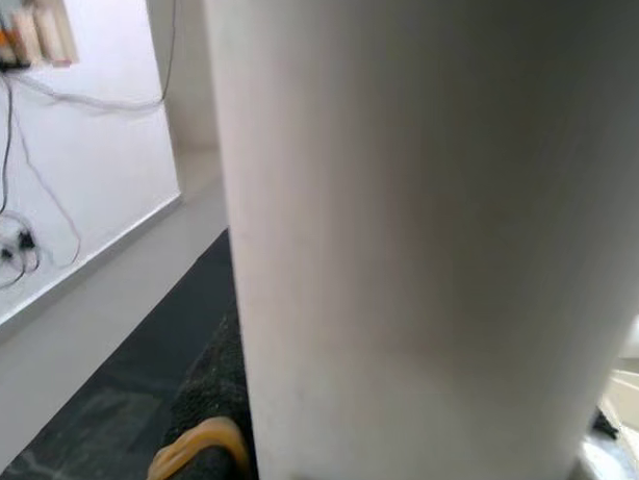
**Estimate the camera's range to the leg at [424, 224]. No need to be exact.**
2 inches

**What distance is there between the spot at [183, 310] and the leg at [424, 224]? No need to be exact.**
18 inches

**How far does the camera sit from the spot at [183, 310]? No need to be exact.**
18 inches

